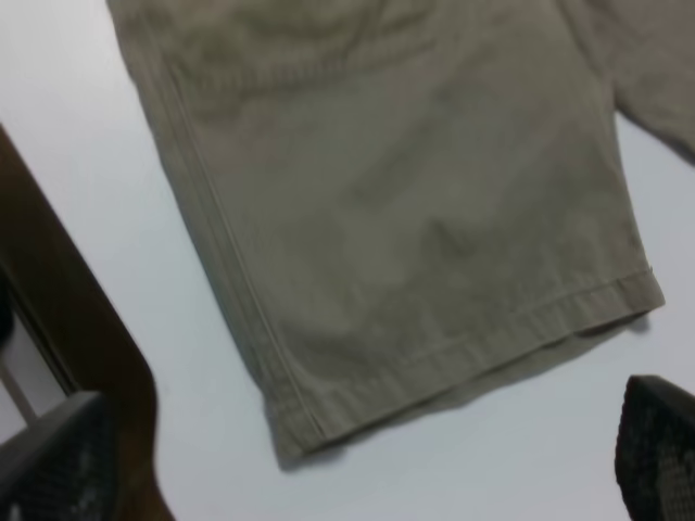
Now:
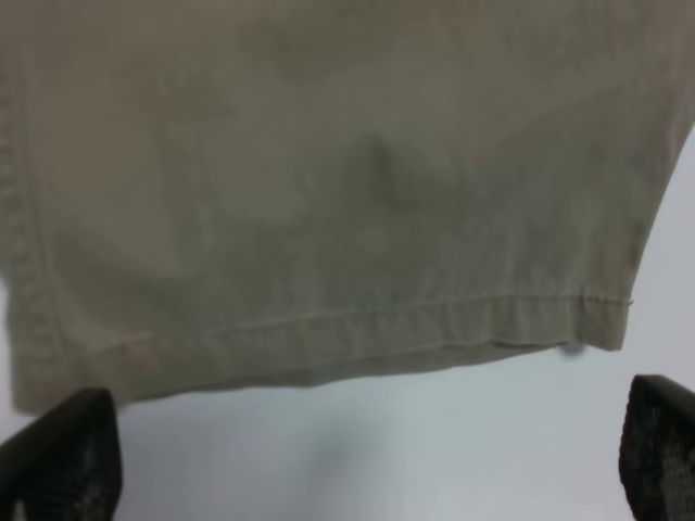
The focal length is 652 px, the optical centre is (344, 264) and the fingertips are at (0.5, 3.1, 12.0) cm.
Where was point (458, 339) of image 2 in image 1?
[548, 337]
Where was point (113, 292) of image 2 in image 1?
[319, 352]
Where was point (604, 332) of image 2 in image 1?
[645, 296]
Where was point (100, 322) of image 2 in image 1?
[318, 375]
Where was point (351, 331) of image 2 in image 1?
[471, 350]
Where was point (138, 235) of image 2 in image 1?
[322, 311]
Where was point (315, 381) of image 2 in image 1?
[464, 398]
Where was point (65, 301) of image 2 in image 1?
[296, 364]
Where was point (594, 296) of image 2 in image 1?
[625, 276]
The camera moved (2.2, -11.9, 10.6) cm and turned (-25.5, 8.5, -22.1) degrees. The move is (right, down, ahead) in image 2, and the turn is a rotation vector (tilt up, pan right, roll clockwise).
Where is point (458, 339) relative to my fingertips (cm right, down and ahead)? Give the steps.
Same point in image 1: (548, 337)
Lens distortion: small
With the camera's turn undone = (548, 337) rotated by (25.5, -8.5, 22.1) degrees = (465, 102)
Parallax in y = 102 - 339 = -237 px
Pixels from centre = 102 - 264 = -162 px
Depth = (focal length * move down - pixels from centre * move ahead) / parallax = (652 * (-11.9) - (-162) * 10.6) / (-237) = (-7758.8 - (-1717.2)) / (-237) = -6041.6 / (-237) = 25.5 cm
Right of the camera = (x - centre x) * depth / focal length = (458 - 344) * 25.5 / 652 = 4.5 cm
Down from the camera = (y - centre y) * depth / focal length = (339 - 264) * 25.5 / 652 = 2.9 cm
From the fingertips = (right, down, depth) - fingertips = (4.5, 2.9, 25.5) - (0.5, 3.1, 12.0) = (4.0, -0.2, 13.5) cm
Between the fingers? no
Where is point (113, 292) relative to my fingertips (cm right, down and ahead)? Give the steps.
Same point in image 1: (319, 352)
Lens distortion: small
With the camera's turn undone = (319, 352) rotated by (25.5, -8.5, 22.1) degrees = (243, 23)
Parallax in y = 23 - 292 = -269 px
Pixels from centre = 23 - 264 = -241 px
Depth = (focal length * move down - pixels from centre * move ahead) / parallax = (652 * (-11.9) - (-241) * 10.6) / (-269) = (-7758.8 - (-2554.6)) / (-269) = -5204.2 / (-269) = 19.3 cm
Right of the camera = (x - centre x) * depth / focal length = (113 - 344) * 19.3 / 652 = -6.8 cm
Down from the camera = (y - centre y) * depth / focal length = (292 - 264) * 19.3 / 652 = 0.8 cm
From the fingertips = (right, down, depth) - fingertips = (-6.8, 0.8, 19.3) - (0.5, 3.1, 12.0) = (-7.3, -2.3, 7.3) cm
Between the fingers? no
